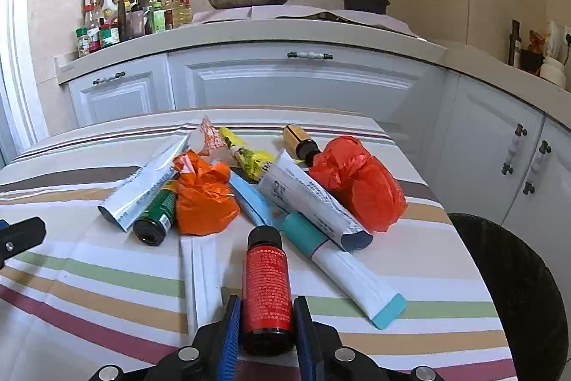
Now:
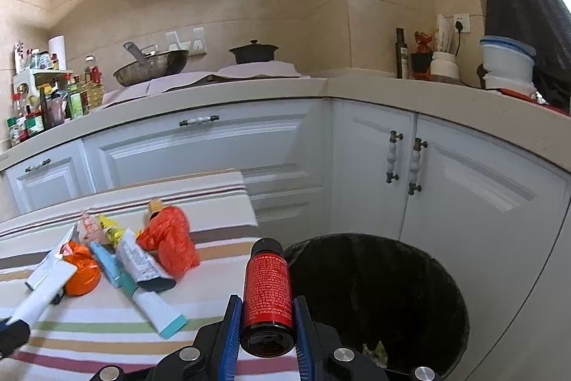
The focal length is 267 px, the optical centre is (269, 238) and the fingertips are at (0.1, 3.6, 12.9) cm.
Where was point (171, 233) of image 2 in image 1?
[375, 174]
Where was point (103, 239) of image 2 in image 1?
[229, 160]
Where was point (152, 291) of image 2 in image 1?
[345, 250]
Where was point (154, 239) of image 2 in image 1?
[340, 176]
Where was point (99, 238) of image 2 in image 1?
[223, 158]
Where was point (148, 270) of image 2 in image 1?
[345, 217]
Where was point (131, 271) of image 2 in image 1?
[321, 214]
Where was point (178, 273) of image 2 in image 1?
[380, 229]
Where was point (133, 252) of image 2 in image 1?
[311, 187]
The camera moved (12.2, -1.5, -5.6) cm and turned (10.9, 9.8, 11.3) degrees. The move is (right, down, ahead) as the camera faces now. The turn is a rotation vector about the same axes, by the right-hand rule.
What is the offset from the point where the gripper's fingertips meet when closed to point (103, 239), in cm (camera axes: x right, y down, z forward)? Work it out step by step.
Match in image 1: (229, 160)
Lens distortion: too large to triangulate
Depth ≈ 29.2 cm
Right of the camera ≈ -21.1 cm
Down from the camera ≈ 0.1 cm
Offset = (right, down, depth) − fingertips = (-21.1, 0.1, 29.2) − (0.1, 3.6, 12.9) = (-21.2, -3.5, 16.3) cm
Between the fingers? no
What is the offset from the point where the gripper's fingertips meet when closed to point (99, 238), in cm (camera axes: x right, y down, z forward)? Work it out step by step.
Match in image 1: (223, 158)
Lens distortion: too large to triangulate
Depth ≈ 28.8 cm
Right of the camera ≈ -21.4 cm
Down from the camera ≈ 0.0 cm
Offset = (right, down, depth) − fingertips = (-21.4, 0.0, 28.8) − (0.1, 3.6, 12.9) = (-21.5, -3.6, 15.9) cm
Between the fingers? no
